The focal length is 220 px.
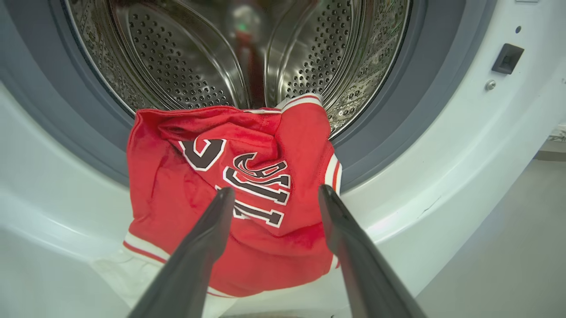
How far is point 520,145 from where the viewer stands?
7.36 inches

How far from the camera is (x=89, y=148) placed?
0.147 m

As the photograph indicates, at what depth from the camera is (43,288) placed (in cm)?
18.6

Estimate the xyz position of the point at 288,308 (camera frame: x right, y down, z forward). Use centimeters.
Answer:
(1.0, 19.7, 27.2)

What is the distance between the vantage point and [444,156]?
0.200 metres

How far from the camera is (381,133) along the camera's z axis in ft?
0.638

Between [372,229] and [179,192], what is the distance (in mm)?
196

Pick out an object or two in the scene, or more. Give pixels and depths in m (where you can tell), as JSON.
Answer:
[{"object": "clothes", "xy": [168, 185], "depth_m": 0.165}, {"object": "drum", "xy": [185, 58]}, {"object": "grey rubber ring", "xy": [376, 133]}]

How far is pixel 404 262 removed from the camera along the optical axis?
26.2cm

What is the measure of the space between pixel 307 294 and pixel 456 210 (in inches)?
7.63

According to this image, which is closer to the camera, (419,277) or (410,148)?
(410,148)

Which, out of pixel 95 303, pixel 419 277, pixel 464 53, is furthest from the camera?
pixel 419 277

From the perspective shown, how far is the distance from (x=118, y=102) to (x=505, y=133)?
0.363 m

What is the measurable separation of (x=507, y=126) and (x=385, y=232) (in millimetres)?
147

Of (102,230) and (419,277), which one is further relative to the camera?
(419,277)

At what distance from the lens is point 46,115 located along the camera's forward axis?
129 mm

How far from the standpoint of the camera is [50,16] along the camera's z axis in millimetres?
142

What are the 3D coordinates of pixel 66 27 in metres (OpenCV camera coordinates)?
(-0.167, -0.099, 0.160)
